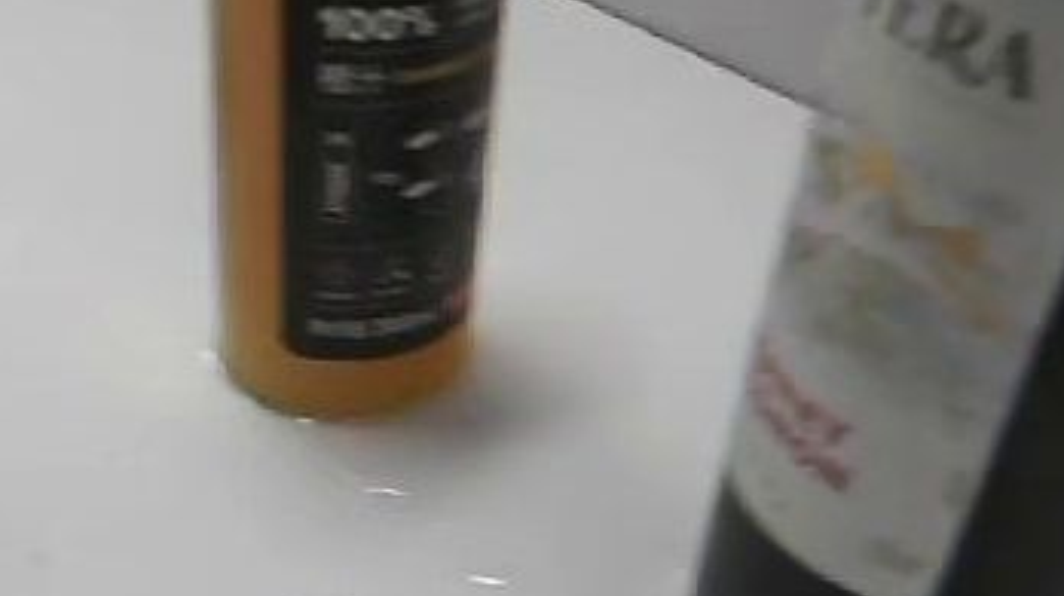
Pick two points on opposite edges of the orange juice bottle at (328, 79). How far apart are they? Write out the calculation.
Physical span ≈ 4.6 cm
Endpoints: (215, 79), (493, 79)
Span in pixels = 493 - 215 = 278 px
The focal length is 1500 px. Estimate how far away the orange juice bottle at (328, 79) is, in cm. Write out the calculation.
Distance = focal length * physical span / span in pixels = 1500 * 4.6 / 278 = 24.8 cm
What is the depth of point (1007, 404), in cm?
17.2
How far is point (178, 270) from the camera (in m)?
0.32
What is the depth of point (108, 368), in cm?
29.4
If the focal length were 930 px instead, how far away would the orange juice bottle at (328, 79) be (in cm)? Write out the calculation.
Distance = focal length * physical span / span in pixels = 930 * 4.6 / 278 = 15.4 cm
